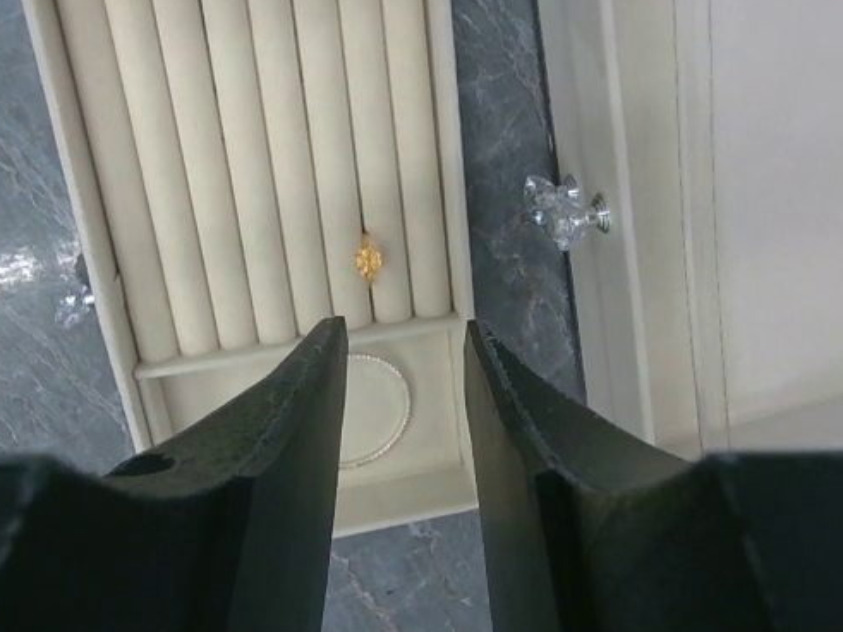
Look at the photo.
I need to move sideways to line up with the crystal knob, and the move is 0.051 meters right.
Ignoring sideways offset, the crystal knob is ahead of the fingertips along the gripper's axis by 0.075 meters.
